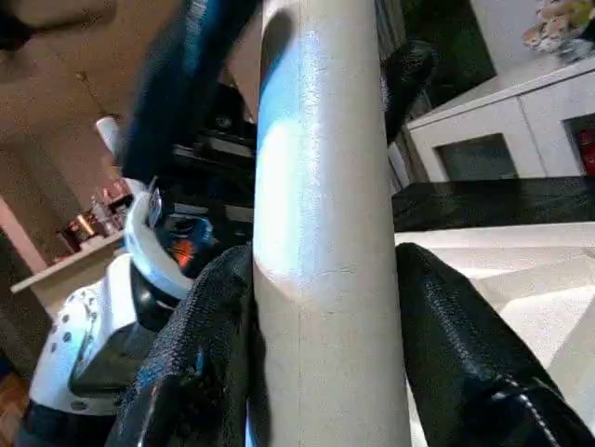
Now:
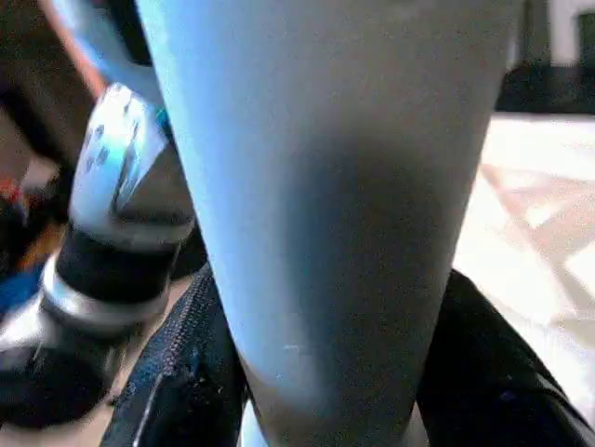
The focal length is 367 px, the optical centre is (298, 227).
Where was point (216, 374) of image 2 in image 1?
on the gripper
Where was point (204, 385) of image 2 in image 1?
on the gripper
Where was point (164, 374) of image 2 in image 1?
on the gripper
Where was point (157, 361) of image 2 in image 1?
on the gripper
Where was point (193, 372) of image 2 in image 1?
on the gripper
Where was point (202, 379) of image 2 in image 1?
on the gripper
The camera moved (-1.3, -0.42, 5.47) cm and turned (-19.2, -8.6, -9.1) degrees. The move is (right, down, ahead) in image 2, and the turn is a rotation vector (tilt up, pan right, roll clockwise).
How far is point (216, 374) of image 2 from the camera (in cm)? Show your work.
Same point in image 1: it moves with the camera, so can't triangulate
Depth ≈ 6.6 cm
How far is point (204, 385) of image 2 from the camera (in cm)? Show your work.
Same point in image 1: it moves with the camera, so can't triangulate
Depth ≈ 6.3 cm
